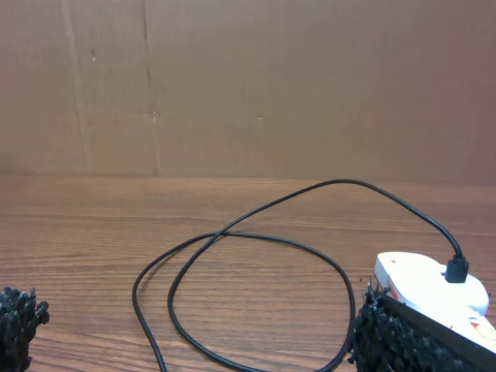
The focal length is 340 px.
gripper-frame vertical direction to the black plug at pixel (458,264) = down
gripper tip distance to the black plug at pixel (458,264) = 28.0 cm
